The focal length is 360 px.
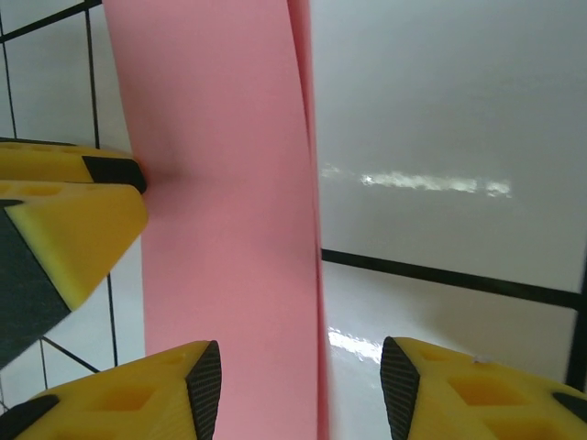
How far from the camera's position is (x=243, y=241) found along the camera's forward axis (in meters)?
0.14

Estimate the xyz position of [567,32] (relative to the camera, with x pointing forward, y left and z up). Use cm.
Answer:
(7.6, -5.8, 4.1)

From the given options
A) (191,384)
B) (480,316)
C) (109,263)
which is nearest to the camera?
(191,384)

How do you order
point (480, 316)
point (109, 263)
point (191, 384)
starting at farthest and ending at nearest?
point (109, 263), point (480, 316), point (191, 384)

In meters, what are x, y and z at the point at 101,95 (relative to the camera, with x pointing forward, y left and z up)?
(0.174, 0.093, 0.062)

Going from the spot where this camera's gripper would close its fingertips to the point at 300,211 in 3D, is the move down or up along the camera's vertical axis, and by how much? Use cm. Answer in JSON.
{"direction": "up", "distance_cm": 3.9}

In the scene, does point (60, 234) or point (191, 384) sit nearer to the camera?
point (191, 384)

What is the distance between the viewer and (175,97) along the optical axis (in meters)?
0.14

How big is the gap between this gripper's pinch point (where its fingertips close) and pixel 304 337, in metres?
0.03

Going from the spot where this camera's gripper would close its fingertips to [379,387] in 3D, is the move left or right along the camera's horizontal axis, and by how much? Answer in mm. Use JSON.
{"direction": "right", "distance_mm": 25}

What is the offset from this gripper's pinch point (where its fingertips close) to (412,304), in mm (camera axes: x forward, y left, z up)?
(11, -32, 11)

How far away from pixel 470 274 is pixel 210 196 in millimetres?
96

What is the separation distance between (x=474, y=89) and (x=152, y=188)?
0.13 metres

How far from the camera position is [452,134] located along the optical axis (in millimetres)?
91

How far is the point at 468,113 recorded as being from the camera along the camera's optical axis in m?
0.09

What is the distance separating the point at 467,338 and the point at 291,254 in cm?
5.9

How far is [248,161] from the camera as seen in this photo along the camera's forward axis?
0.13 metres

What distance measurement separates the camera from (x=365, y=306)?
11.2cm

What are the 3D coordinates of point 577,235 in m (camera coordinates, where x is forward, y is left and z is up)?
(0.080, -0.064, -0.003)

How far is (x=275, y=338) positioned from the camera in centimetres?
13.5

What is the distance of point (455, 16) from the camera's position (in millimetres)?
87

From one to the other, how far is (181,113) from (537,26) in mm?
119

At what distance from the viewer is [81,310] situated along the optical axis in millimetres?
219

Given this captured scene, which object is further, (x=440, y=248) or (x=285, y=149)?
(x=285, y=149)

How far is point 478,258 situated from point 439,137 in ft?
0.11

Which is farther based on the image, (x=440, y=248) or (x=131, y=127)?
(x=131, y=127)

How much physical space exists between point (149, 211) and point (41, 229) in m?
0.07
